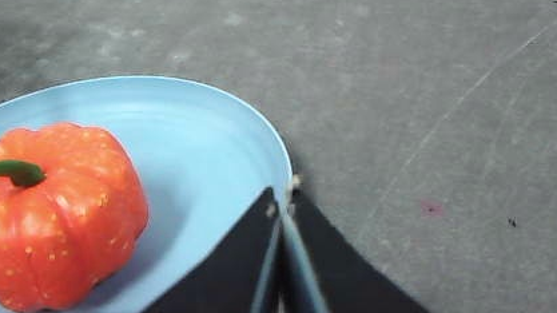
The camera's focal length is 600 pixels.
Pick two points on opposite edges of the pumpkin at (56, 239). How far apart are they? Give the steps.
Real size ~ 8.1 cm
Edge pixels: (3, 133), (85, 297)
Size in the image = sqrt((85 - 3)**2 + (297 - 133)**2) = 183 px
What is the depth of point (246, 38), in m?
0.45
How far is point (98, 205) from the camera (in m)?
0.24
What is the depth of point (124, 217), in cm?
24.9
